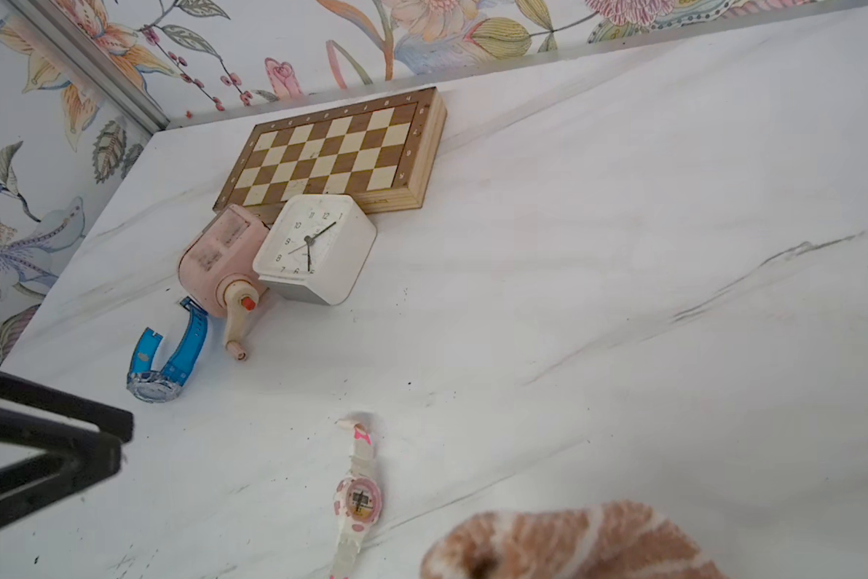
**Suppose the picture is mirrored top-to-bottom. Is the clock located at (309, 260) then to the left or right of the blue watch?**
Right.

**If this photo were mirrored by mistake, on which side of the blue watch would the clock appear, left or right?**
Left.

